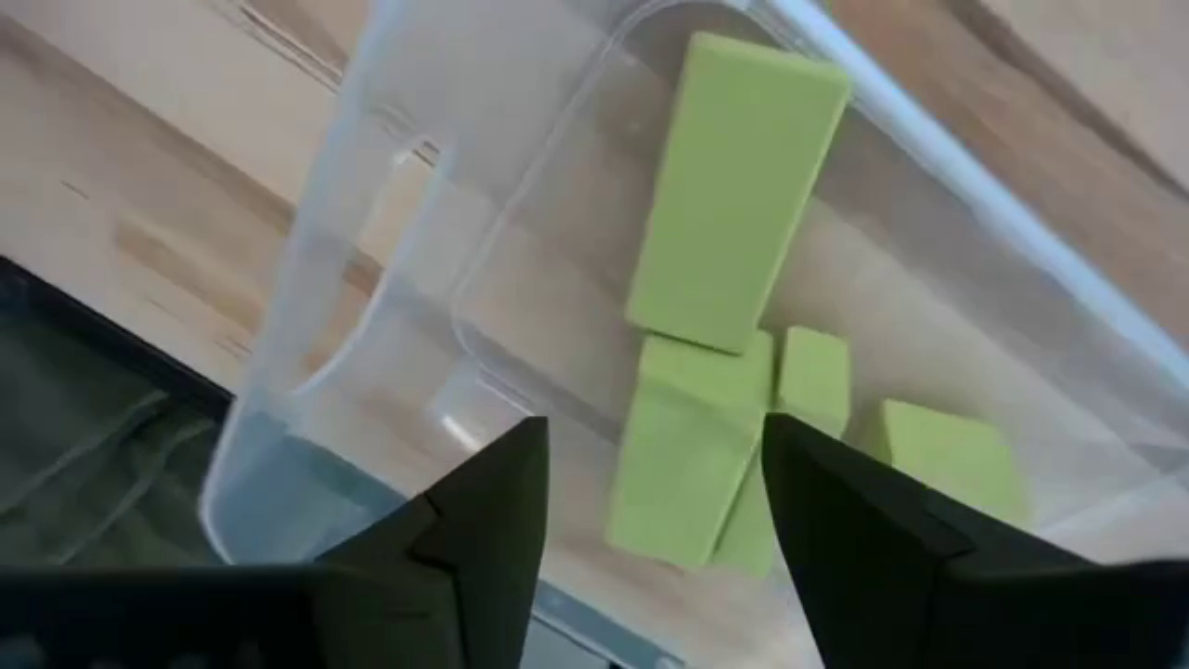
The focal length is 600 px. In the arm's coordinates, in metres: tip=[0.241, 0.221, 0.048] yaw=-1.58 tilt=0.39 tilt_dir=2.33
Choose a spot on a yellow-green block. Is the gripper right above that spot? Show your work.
Yellow-green block: at (948, 448)
Where the gripper would land: (692, 351)
Error right in the image: about 0.061 m
Error up in the image: about -0.025 m
Image right, in the arm's axes = (cos(yaw), sin(yaw)) = (cos(-1.58), sin(-1.58)) = (-0.009, -1.000)
Image up, in the arm's axes = (-sin(yaw), cos(yaw)) = (1.000, -0.009)
Move = error right * image right + error up * image up = 0.061 * (-0.009, -1.000) + (-0.025) * (1.000, -0.009) = (-0.026, -0.061) m
New position = tip + move = (0.241, 0.221) + (-0.026, -0.061) = (0.215, 0.160) m
Distance to move = sqrt((-0.026)^2 + (-0.061)^2) = 0.066 m
Lined up (within 0.02 m)? 0.066 >= 0.02, so no
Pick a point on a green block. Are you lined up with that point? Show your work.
Green block: at (762, 103)
Where the gripper would land: (692, 351)
Error right in the image: about 0.007 m
Error up in the image: about 0.049 m
Image right, in the arm's axes = (cos(yaw), sin(yaw)) = (cos(-1.58), sin(-1.58)) = (-0.009, -1.000)
Image up, in the arm's axes = (-sin(yaw), cos(yaw)) = (1.000, -0.009)
Move = error right * image right + error up * image up = 0.007 * (-0.009, -1.000) + 0.049 * (1.000, -0.009) = (0.049, -0.007) m
New position = tip + move = (0.241, 0.221) + (0.049, -0.007) = (0.290, 0.214) m
Distance to move = sqrt(0.049^2 + (-0.007)^2) = 0.049 m
Lined up (within 0.02 m)? 0.049 >= 0.02, so no
